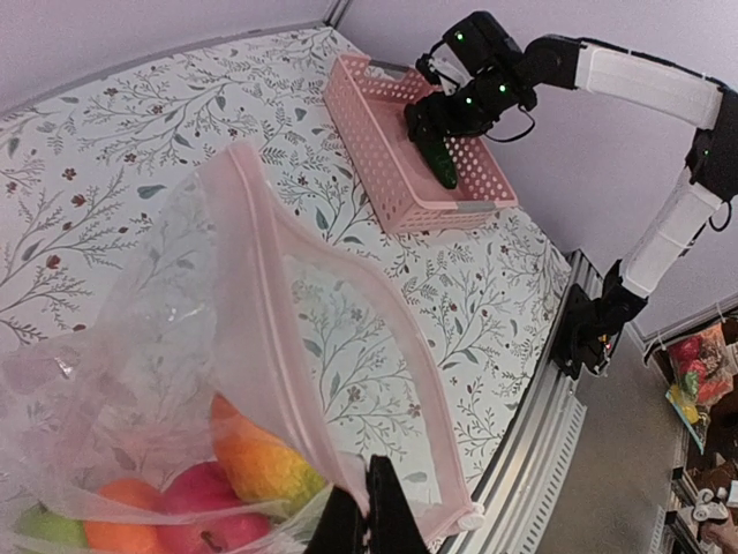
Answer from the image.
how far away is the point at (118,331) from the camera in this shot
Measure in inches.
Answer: Roughly 11.3 in.
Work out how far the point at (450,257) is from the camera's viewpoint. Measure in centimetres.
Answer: It's roughly 54.1 cm from the lens.
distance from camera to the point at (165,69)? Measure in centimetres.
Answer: Depth: 46.2 cm.
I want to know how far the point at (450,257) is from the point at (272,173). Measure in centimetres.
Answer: Around 26.5 cm.
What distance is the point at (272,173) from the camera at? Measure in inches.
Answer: That's 18.3 in.
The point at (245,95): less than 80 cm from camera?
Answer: yes
